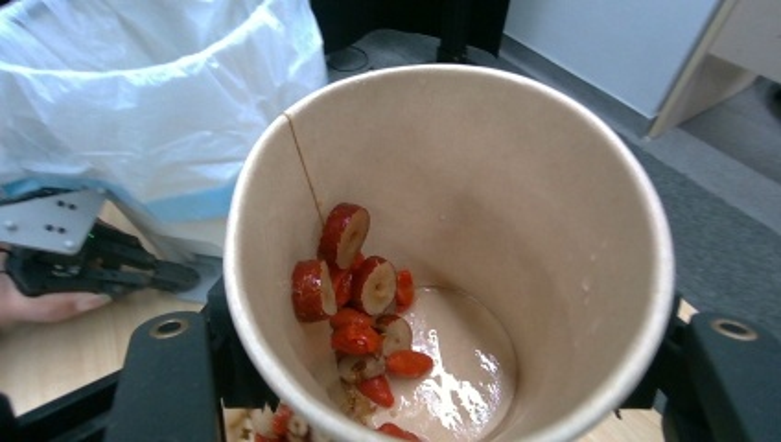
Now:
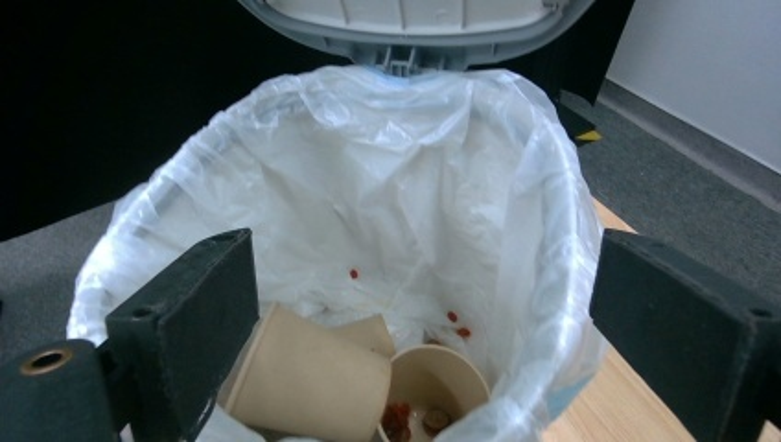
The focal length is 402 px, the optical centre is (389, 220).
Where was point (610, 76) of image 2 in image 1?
[511, 33]
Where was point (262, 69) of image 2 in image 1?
hidden
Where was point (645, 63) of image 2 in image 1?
[539, 21]
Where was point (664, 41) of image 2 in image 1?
[551, 0]
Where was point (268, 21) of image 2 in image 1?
out of view
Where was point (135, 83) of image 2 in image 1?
hidden
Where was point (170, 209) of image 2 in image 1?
[37, 15]
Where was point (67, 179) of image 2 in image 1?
out of view
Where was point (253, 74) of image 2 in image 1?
hidden
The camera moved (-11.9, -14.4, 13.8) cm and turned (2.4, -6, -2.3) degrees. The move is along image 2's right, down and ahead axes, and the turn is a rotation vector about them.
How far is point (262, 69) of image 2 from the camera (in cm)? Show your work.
In image 1: hidden, so can't triangulate
Depth by eye ≈ 117.9 cm
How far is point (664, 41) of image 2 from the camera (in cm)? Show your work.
In image 1: (551, 0)
Lens distortion: small
Corrected for the turn = (551, 0) rotated by (-2.4, 6, 2.3) degrees = (607, 19)
Disparity in x = 607 − 664 = -57 px
Pixels from centre = 607 − 389 = 218 px
Depth = (focal length × move right − pixels from centre × move ahead) ÷ disparity = (402 × (-11.9) − 218 × 13.8) ÷ (-57) = (-4783.8 − 3008.4) ÷ (-57) = -7792.2 ÷ (-57) = 136.7 cm
